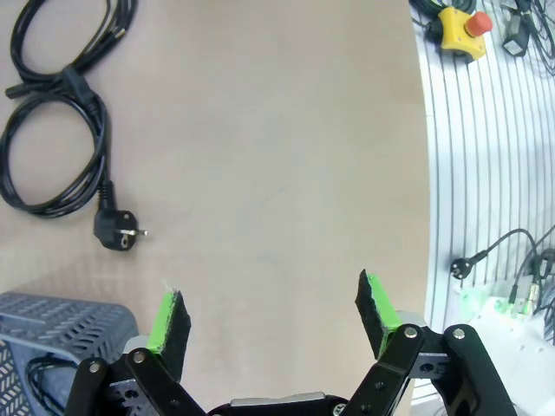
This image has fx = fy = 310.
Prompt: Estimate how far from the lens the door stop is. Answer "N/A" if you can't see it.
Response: N/A

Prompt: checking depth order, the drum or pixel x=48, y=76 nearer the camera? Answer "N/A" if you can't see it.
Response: N/A

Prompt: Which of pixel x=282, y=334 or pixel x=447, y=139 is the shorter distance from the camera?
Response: pixel x=282, y=334

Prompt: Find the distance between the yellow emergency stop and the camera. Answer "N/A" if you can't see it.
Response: 39.5 centimeters

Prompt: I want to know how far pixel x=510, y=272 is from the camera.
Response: 48.4 centimeters

